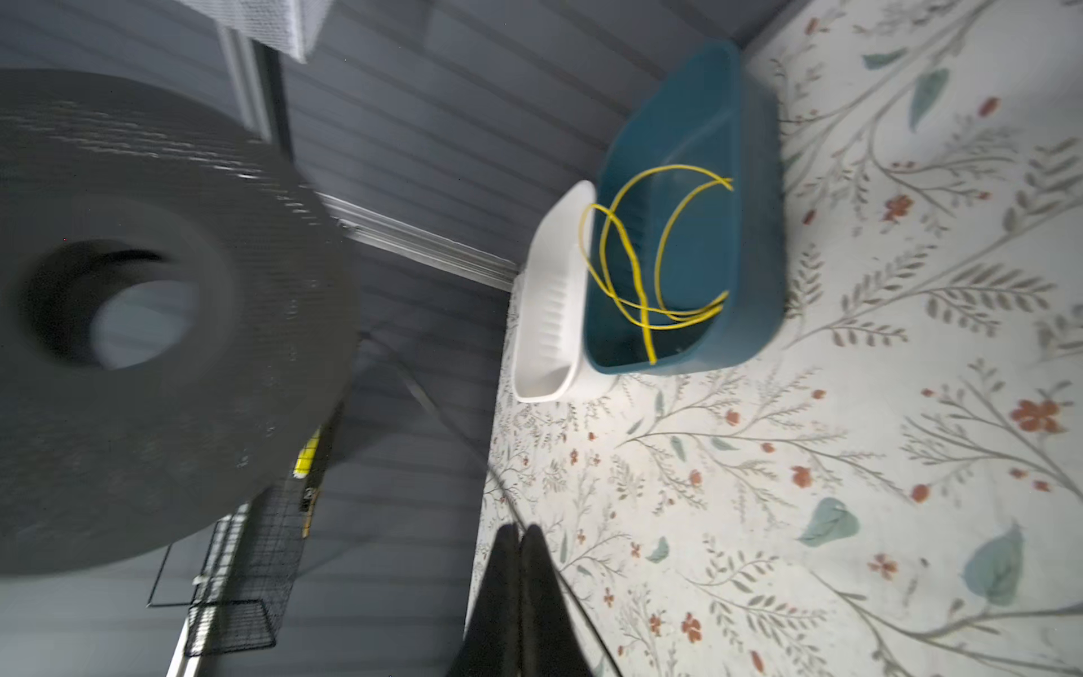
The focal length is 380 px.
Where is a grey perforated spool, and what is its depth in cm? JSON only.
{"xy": [144, 191], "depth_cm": 16.9}
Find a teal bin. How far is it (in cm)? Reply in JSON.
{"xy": [708, 121], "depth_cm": 34.9}
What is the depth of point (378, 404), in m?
0.690
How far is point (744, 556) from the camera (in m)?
0.244
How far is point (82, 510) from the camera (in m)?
0.143
